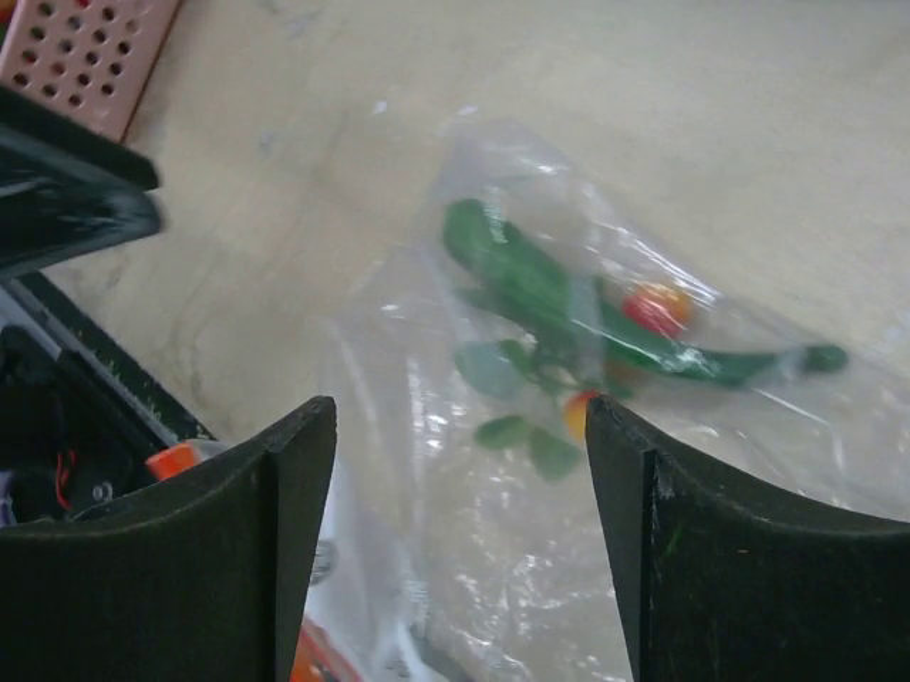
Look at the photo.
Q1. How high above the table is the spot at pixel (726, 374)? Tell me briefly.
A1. It's 0.018 m up.

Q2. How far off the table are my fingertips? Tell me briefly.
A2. I'd estimate 0.114 m.

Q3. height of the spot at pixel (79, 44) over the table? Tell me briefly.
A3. It's 0.051 m up.

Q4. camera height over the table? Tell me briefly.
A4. It's 0.248 m up.

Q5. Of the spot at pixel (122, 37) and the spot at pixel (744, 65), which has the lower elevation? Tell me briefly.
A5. It's the spot at pixel (744, 65).

